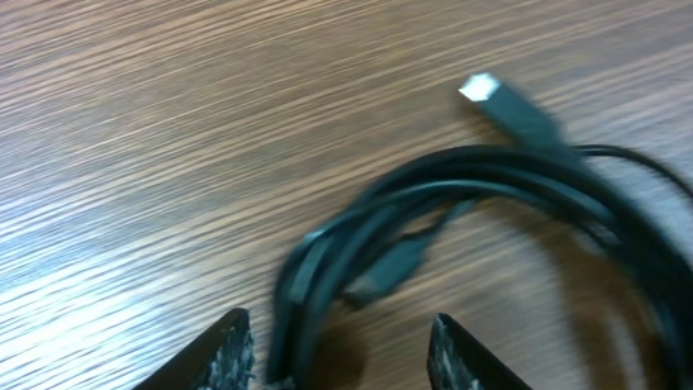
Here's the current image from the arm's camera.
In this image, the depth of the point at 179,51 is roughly 5.3 inches.
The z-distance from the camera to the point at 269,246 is 4.9 inches.
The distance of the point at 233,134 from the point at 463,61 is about 3.2 inches.
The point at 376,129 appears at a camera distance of 5.2 inches.
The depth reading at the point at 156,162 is 5.0 inches.
